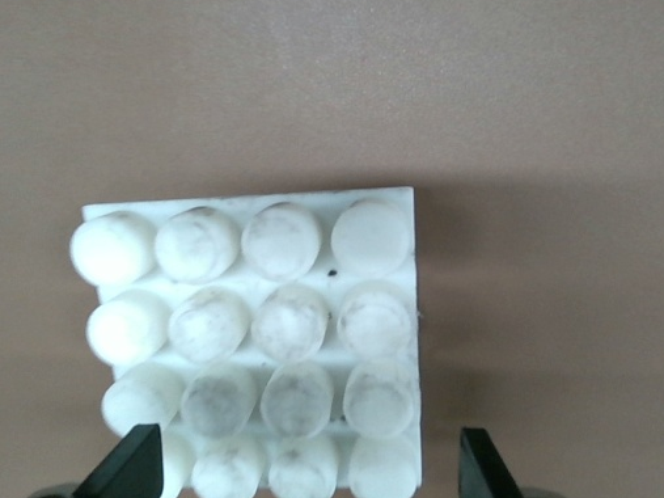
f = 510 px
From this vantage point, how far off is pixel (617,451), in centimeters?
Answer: Roughly 20.4 centimeters from the viewpoint.
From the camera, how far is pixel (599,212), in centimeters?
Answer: Estimated at 18.4 centimeters.
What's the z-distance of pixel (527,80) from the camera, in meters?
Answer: 0.177 meters or so.
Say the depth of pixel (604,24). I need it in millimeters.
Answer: Maybe 170 millimeters.
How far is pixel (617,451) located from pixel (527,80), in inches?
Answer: I'd say 6.1 inches.
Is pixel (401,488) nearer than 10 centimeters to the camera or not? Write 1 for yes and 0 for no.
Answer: 0
